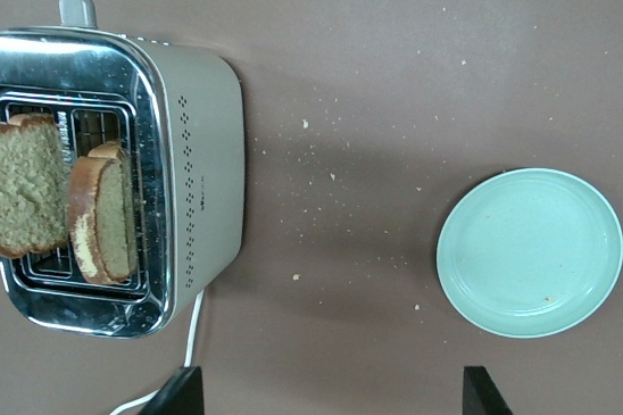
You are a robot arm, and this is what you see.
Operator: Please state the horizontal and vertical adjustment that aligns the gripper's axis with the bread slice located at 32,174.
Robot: left 0.243m, up 0.073m
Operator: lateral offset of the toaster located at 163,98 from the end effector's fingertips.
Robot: left 0.137m
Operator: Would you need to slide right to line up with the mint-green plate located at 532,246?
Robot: yes
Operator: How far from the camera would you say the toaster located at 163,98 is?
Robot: roughly 0.323m
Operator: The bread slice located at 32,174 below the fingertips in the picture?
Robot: no
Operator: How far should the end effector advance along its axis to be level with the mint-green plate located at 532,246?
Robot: roughly 0.334m
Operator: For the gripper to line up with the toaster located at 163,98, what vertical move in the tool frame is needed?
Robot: up 0.129m
